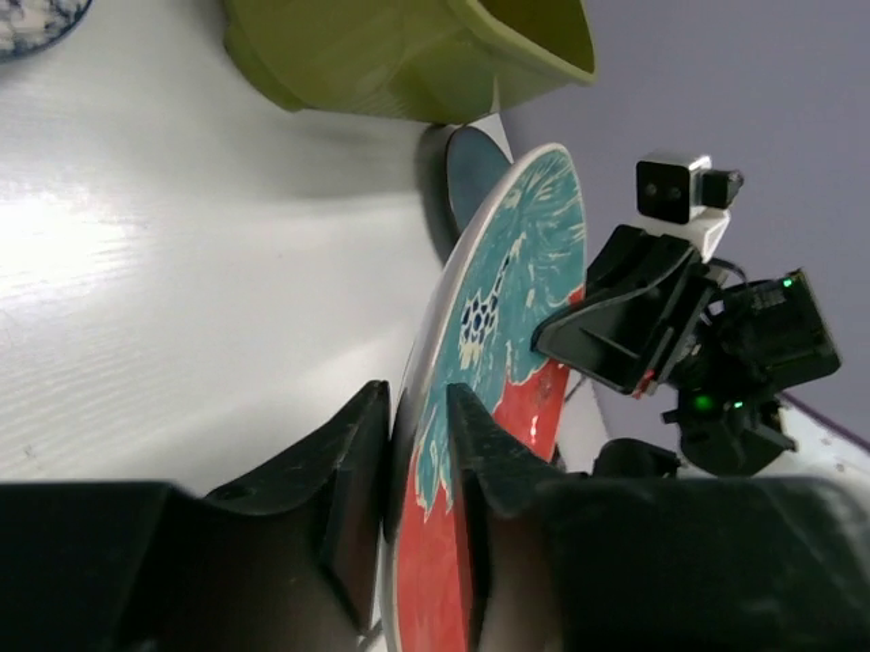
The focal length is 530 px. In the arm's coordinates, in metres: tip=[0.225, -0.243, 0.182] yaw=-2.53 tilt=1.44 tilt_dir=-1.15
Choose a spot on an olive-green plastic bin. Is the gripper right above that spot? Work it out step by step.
Olive-green plastic bin: at (442, 61)
Going straight down, the gripper lands at: (113, 467)
Offset right in the image ≈ 0.086 m
Offset up in the image ≈ 0.269 m
Image right, in the arm's axes = (cos(yaw), sin(yaw)) = (cos(-2.53), sin(-2.53)) = (-0.819, -0.574)
Image up, in the arm's axes = (-sin(yaw), cos(yaw)) = (0.574, -0.819)
Move = offset right × image right + offset up × image up = 0.086 × (-0.819, -0.574) + 0.269 × (0.574, -0.819) = (0.084, -0.270) m
Target = tip + move = (0.225, -0.243) + (0.084, -0.270) = (0.309, -0.513) m
Distance to move = √(0.084² + (-0.270)²) = 0.283 m
Lined up (within 0.02 m)? 0.283 ≥ 0.02, so no
